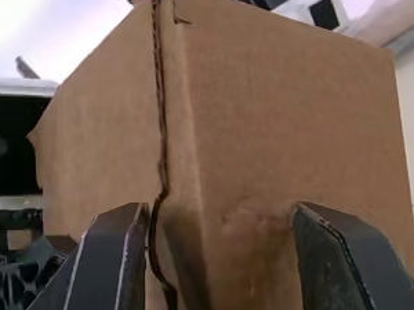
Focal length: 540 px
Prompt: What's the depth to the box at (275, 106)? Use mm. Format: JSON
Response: {"result_mm": 109}

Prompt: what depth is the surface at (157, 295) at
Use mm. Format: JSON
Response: {"result_mm": 99}

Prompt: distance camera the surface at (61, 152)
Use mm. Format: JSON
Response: {"result_mm": 166}

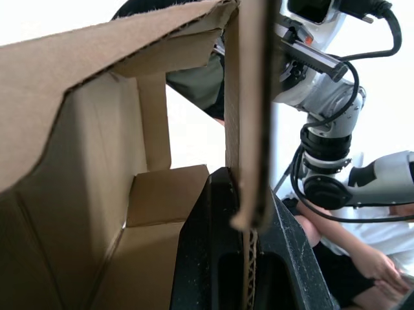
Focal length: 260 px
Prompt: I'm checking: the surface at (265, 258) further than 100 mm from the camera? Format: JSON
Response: {"result": false}

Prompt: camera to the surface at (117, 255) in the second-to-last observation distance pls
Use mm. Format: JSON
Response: {"result_mm": 73}

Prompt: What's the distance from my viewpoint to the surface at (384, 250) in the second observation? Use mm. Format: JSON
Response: {"result_mm": 923}

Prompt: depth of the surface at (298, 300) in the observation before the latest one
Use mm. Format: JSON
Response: {"result_mm": 99}

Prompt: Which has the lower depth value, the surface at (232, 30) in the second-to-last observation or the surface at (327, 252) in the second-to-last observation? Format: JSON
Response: {"result": "surface at (327, 252) in the second-to-last observation"}

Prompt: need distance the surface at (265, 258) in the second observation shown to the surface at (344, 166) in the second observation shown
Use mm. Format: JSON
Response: {"result_mm": 324}

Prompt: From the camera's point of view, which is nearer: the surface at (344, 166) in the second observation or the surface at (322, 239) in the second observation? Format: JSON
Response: {"result": "surface at (344, 166) in the second observation"}

